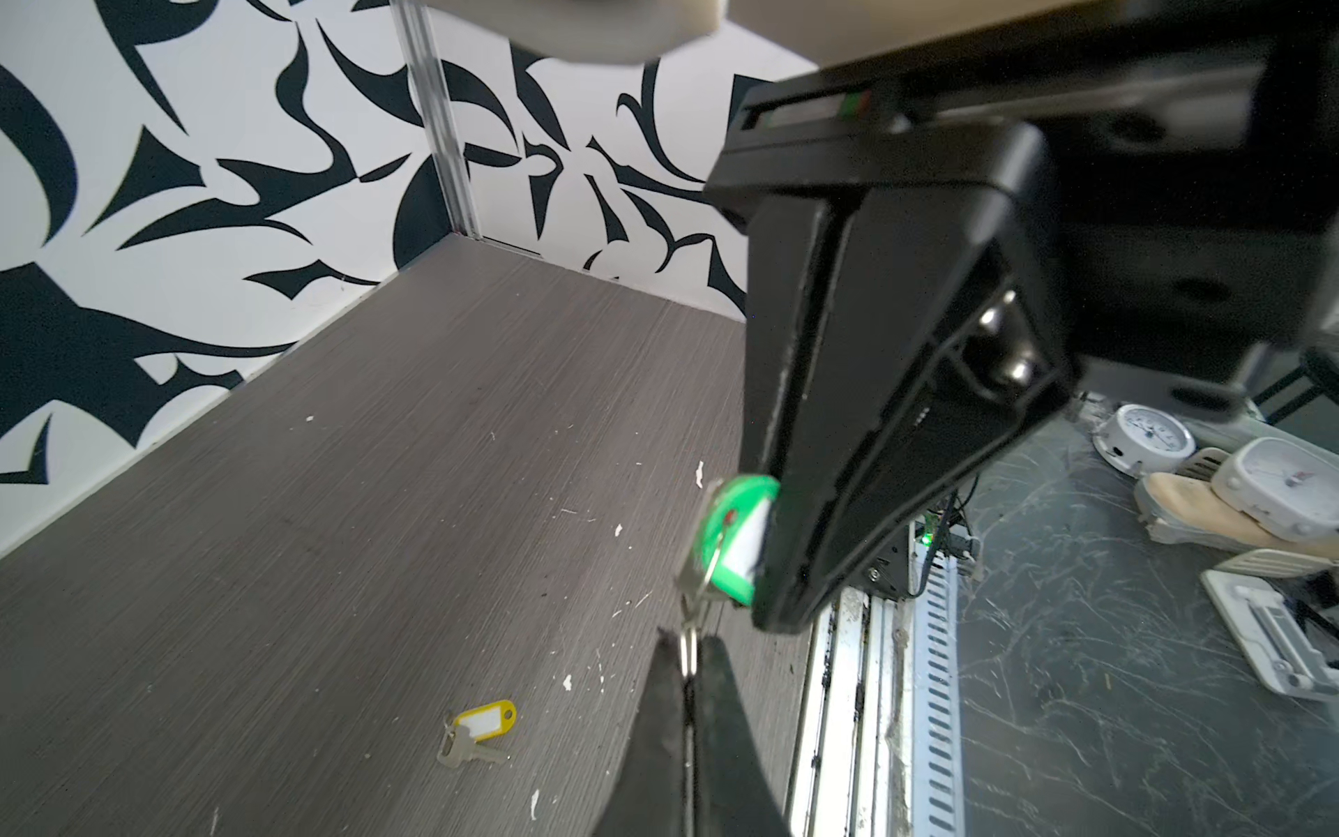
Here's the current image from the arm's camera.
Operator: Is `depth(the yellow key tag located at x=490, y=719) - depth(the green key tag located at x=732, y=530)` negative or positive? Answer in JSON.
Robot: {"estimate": "positive"}
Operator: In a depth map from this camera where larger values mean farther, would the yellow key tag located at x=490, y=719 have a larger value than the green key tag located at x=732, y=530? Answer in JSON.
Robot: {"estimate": "yes"}
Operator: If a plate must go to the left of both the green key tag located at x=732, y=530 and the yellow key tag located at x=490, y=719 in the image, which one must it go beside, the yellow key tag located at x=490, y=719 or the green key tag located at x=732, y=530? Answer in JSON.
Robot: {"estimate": "the yellow key tag"}
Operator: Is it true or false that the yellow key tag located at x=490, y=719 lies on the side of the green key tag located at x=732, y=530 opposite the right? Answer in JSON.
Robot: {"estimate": "true"}
